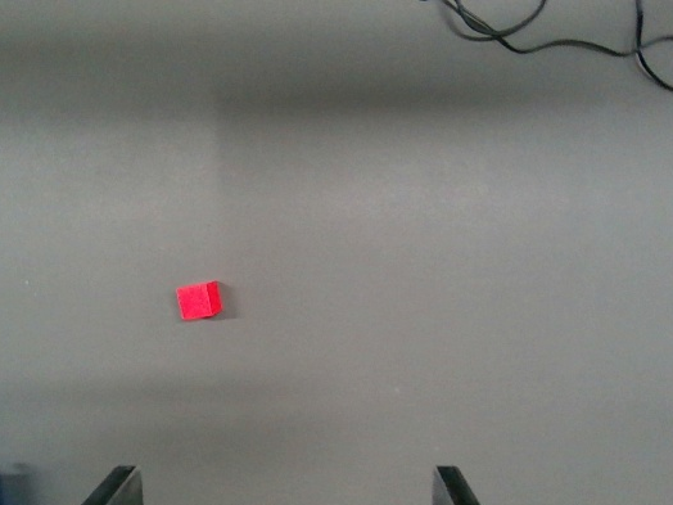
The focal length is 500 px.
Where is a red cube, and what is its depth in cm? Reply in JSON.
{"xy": [199, 301], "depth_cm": 55.4}
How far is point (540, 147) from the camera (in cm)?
54.9
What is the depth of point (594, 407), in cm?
58.0
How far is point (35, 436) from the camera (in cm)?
61.6
